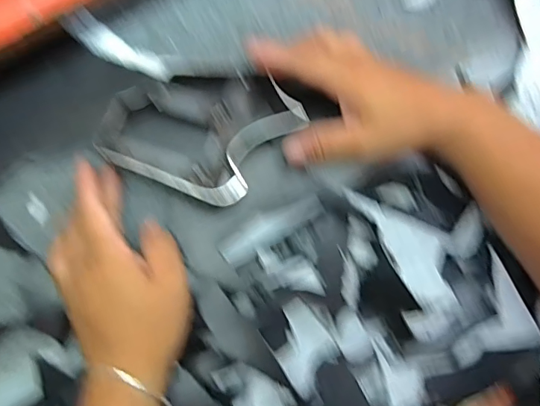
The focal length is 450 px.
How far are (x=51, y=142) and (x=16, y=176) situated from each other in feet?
0.126

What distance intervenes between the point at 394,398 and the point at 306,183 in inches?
6.47

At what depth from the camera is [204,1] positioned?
1.301ft

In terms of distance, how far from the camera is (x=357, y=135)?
338 millimetres

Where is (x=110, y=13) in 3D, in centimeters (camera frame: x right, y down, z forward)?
(-14.5, -17.2, 37.4)

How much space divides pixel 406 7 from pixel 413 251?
220 millimetres

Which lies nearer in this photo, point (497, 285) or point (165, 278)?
point (165, 278)

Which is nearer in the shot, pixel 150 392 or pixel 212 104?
pixel 150 392

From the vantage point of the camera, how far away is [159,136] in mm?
355

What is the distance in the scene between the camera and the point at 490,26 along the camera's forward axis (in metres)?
0.424

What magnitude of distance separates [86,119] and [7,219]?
0.338ft

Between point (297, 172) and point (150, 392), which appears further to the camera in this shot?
point (297, 172)

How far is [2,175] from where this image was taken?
33.5 centimetres

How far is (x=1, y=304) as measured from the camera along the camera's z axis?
12.81 inches

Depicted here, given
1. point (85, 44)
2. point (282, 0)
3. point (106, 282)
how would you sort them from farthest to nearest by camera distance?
point (282, 0), point (85, 44), point (106, 282)

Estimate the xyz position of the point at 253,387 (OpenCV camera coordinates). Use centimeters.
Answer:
(-1.6, 13.2, 35.8)

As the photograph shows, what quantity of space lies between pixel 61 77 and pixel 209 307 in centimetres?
22.8

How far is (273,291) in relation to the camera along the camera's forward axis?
0.369 metres

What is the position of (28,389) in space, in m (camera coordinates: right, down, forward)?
(-0.171, 0.129, 0.319)

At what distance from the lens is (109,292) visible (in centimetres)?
28.0

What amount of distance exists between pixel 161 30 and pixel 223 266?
0.213m

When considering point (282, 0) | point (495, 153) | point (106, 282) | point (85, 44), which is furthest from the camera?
point (282, 0)

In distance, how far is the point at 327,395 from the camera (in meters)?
0.363
